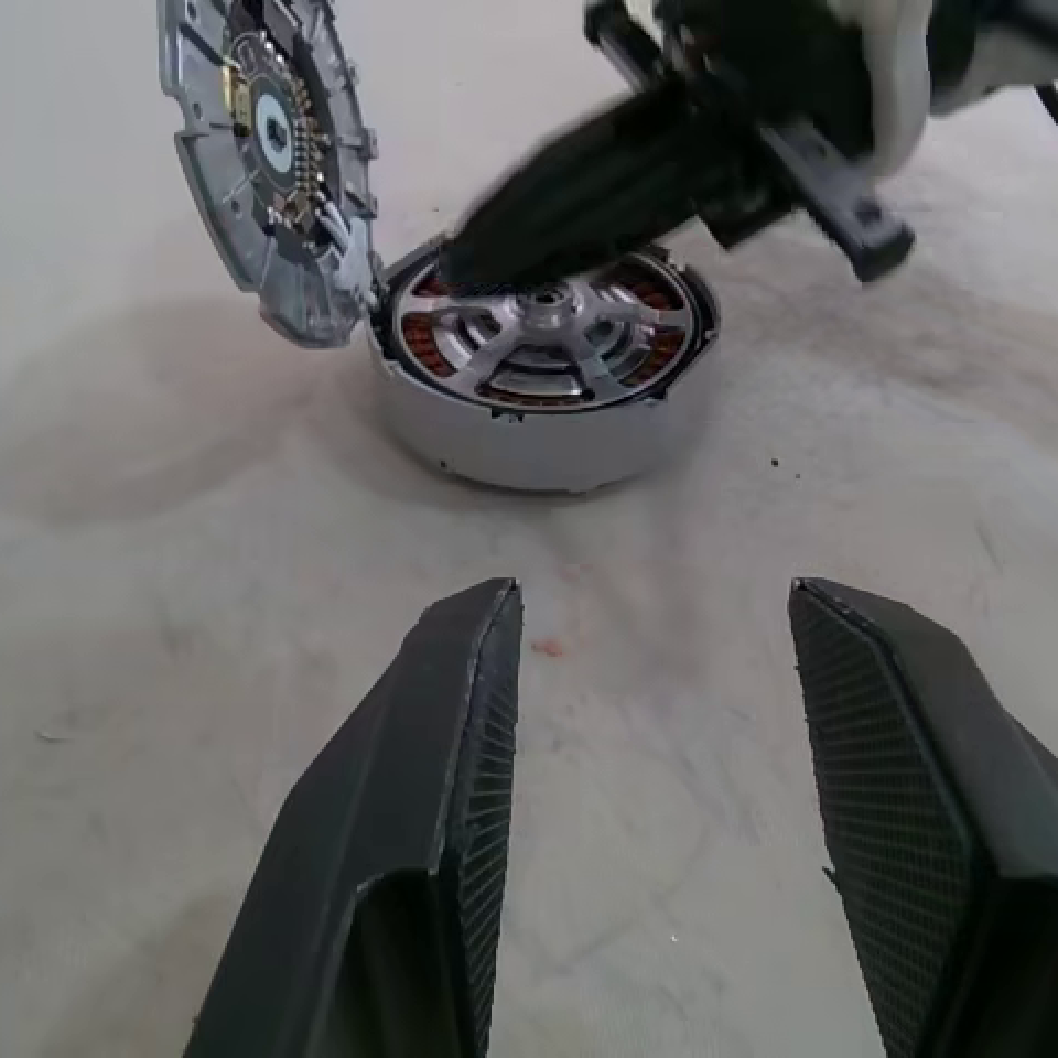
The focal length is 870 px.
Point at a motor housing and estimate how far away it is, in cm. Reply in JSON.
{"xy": [534, 444], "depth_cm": 19.7}
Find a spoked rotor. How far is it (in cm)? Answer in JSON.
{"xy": [534, 344], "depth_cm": 21.1}
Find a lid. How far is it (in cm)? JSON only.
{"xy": [258, 155], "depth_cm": 14.5}
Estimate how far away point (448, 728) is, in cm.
7.0
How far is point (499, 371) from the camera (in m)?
0.20
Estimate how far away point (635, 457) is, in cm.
20.9
